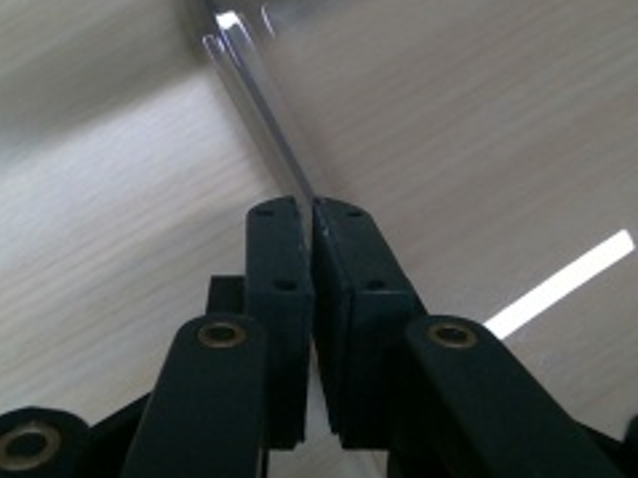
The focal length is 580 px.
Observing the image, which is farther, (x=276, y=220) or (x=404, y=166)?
(x=404, y=166)

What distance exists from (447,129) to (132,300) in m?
0.07

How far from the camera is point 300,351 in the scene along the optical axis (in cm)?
8.1

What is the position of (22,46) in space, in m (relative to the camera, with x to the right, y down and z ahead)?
(-0.059, -0.038, 0.111)

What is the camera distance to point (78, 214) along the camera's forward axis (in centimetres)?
10.9

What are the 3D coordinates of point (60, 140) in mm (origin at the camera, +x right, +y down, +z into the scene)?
(-51, -20, 110)

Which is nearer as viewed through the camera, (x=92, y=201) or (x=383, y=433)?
(x=383, y=433)

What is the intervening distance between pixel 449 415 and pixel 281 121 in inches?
2.88

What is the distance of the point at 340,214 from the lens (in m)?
0.10

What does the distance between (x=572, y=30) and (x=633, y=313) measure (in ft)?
0.20

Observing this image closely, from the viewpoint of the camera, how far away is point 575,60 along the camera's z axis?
0.13 meters

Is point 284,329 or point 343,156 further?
point 343,156

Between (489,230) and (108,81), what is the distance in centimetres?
8.3

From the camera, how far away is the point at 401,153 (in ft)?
0.40

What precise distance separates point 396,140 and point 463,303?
0.118 feet

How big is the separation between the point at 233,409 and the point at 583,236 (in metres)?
0.09

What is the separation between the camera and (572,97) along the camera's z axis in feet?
0.42

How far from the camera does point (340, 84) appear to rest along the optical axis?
0.12 meters

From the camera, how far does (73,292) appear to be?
0.11 meters

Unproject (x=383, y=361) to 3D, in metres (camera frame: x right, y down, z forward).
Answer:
(0.009, 0.017, 0.082)

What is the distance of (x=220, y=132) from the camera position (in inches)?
4.56
